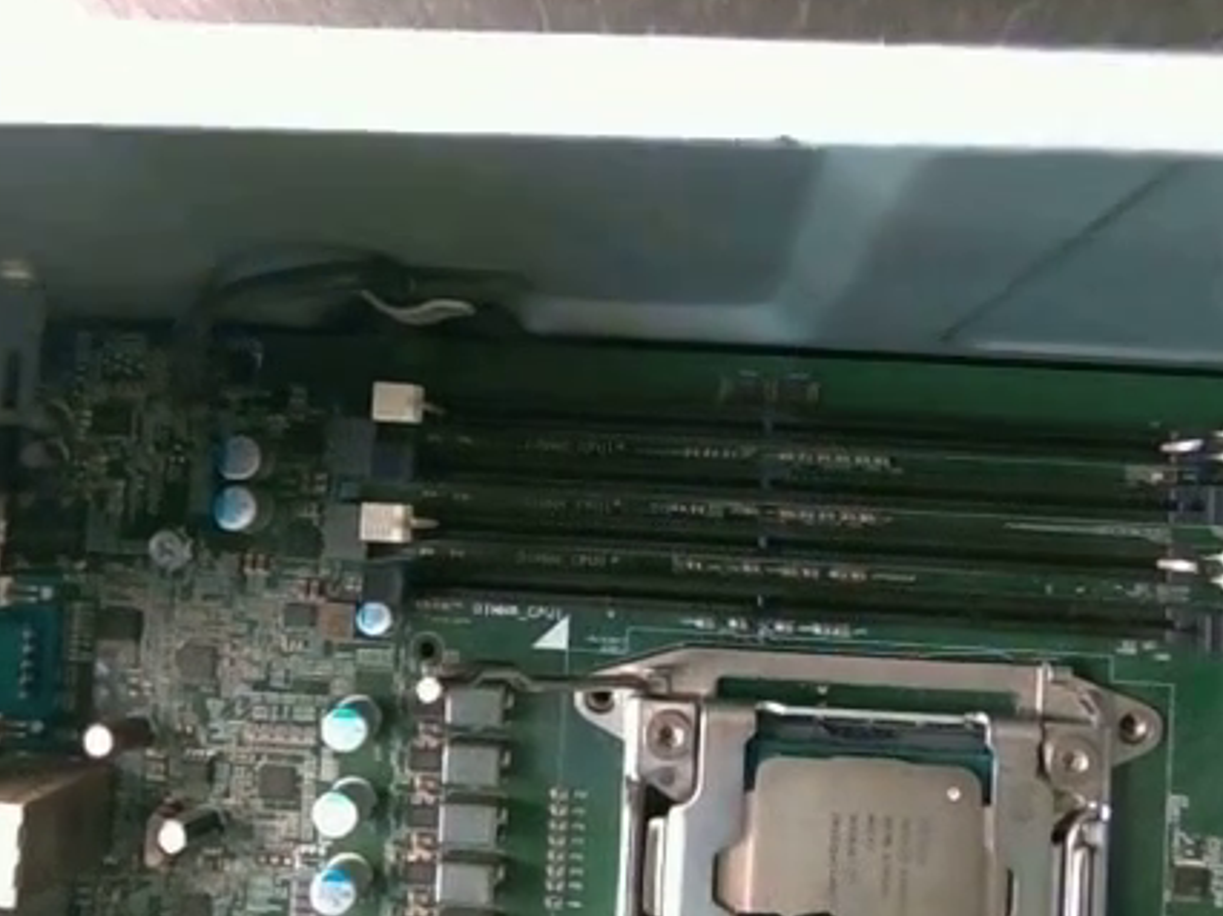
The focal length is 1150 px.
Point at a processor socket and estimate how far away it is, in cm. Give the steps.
Position in the image: (920, 799)
Opposite edges: (620, 853), (1105, 878)
Span in the image = √((1105 − 620)² + (878 − 853)²) = 486 px
Real span ≈ 8.2 cm
Distance = focal length × real span / span in the image = 1150 × 8.2 / 486 = 19.4 cm
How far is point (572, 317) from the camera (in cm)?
20.5
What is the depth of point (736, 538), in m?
0.203
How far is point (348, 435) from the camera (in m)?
0.208
